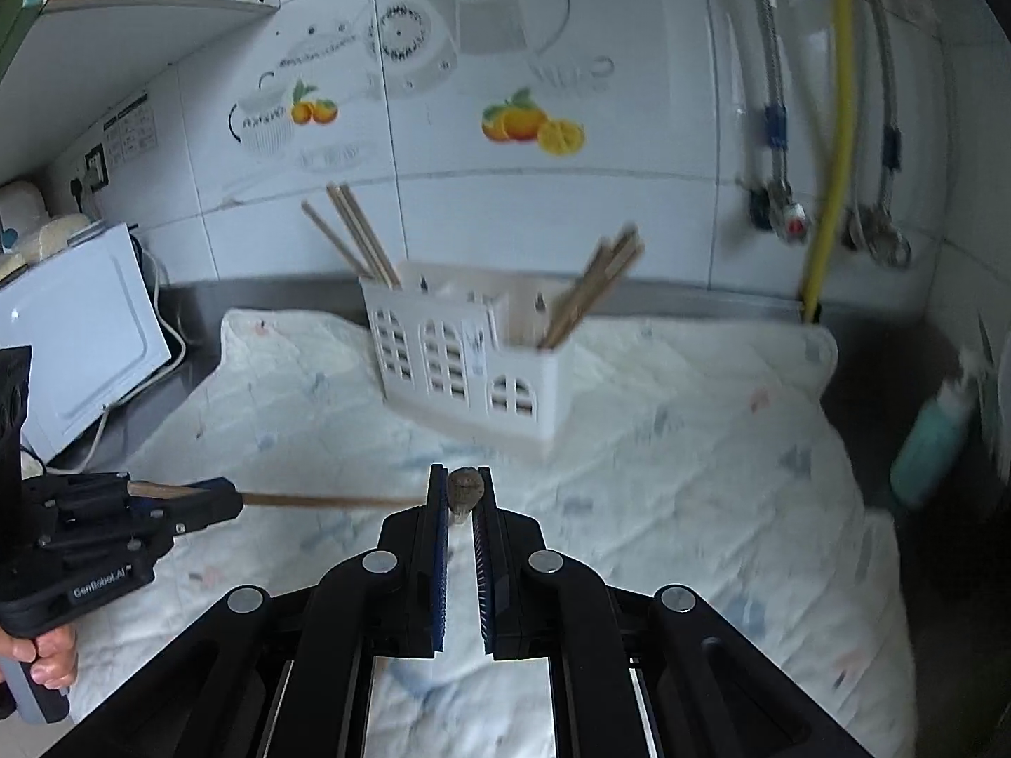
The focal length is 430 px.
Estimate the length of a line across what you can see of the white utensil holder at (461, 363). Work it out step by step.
Physical span ≈ 15.5 cm
Opposite edges: (455, 435), (475, 268)
Span in the image = √((475 − 455)² + (435 − 268)²) = 168 px
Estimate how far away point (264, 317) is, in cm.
54.6
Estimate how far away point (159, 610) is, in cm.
24.4
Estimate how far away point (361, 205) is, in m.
0.462
